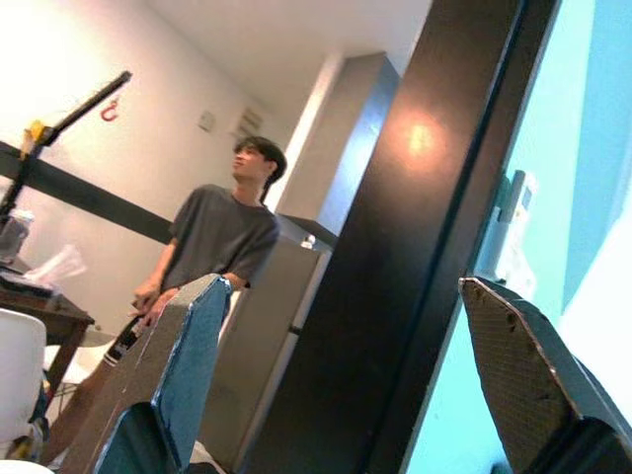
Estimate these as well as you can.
Query: Distance, point (x=499, y=400) to point (x=171, y=393) in inches? No need to be exact.
Result: ~3 in
Query: Which object has the greater depth, point (x=171, y=393) or point (x=371, y=356)?
Result: point (x=371, y=356)
Query: Which one is deeper in the image, point (x=499, y=400) or point (x=119, y=403)?
Result: point (x=499, y=400)
